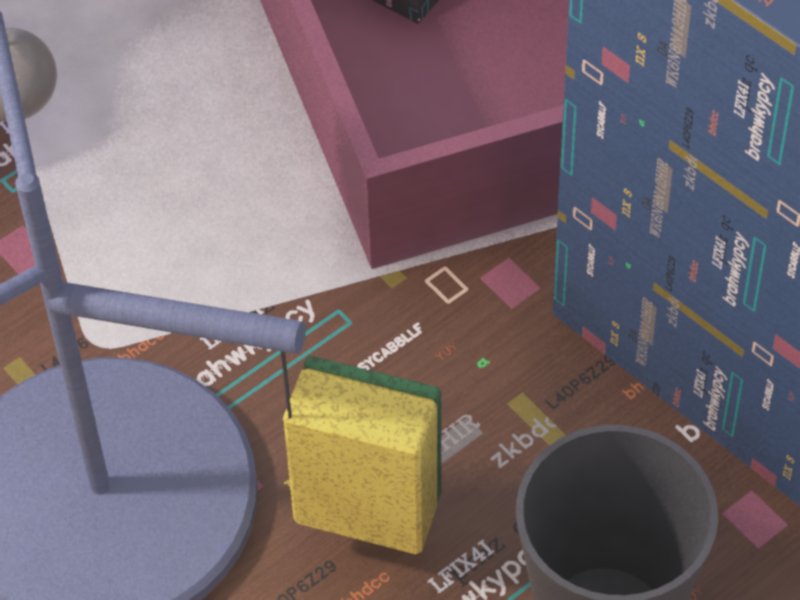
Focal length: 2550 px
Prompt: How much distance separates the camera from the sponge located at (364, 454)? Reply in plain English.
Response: It's about 107.0 cm away.

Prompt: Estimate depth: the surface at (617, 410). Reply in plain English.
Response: About 120.2 cm from the camera.

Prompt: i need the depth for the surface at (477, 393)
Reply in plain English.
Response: The depth is 120.8 cm.

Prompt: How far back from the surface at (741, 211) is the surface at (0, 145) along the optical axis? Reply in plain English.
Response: The surface at (0, 145) sits 25.2 cm further back.

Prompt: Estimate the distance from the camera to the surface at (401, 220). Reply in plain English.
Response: It's about 122.3 cm away.

